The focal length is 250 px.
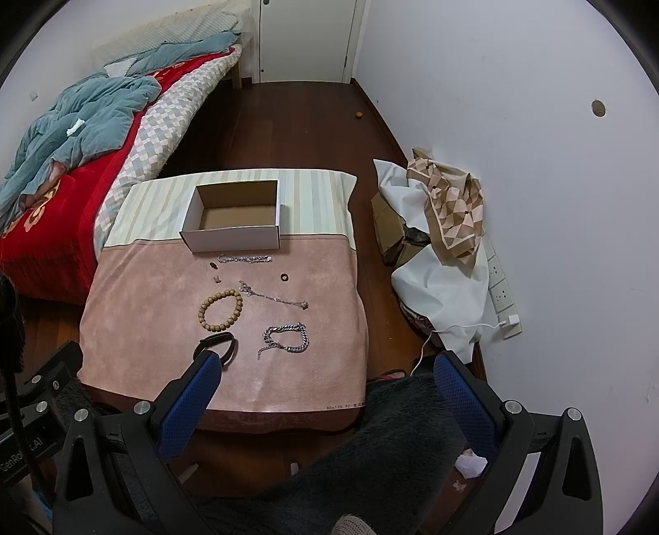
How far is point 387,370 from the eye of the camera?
811mm

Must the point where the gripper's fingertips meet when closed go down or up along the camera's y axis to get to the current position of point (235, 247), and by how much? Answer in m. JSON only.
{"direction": "up", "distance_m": 0.096}

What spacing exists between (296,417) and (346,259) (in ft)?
0.954

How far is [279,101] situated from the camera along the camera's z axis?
1.584 meters

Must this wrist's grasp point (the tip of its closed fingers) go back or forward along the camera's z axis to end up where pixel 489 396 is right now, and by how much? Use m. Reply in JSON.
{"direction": "back", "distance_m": 0.061}

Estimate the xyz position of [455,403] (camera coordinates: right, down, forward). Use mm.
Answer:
(51, 49, 83)

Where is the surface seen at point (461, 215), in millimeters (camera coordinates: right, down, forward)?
(431, -209, 721)

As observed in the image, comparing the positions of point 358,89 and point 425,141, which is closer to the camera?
point 425,141

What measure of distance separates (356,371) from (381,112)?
1.727 m

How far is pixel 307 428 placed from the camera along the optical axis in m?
0.342

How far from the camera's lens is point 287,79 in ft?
5.910

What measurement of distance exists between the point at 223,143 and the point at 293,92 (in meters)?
0.930

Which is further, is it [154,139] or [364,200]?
[364,200]

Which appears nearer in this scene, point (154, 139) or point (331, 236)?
point (331, 236)

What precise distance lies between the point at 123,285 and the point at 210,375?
1.529 ft

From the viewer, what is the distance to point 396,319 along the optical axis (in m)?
0.899

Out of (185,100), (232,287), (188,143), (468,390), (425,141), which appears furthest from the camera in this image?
(188,143)

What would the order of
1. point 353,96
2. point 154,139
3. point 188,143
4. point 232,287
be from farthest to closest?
point 353,96 > point 188,143 > point 154,139 > point 232,287

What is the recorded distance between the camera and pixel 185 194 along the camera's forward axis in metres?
0.497

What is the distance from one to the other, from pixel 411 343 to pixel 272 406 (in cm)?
64.7

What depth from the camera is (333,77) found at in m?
1.835

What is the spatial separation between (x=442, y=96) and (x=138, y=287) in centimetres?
124.2

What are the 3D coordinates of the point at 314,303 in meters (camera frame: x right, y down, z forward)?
(-0.022, 0.040, 0.426)

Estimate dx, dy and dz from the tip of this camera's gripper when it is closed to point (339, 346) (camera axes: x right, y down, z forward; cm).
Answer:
(1.7, 7.0, 26.7)

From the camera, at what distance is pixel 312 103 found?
5.266ft

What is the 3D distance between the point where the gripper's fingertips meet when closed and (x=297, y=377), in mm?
267

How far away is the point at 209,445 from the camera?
626 millimetres
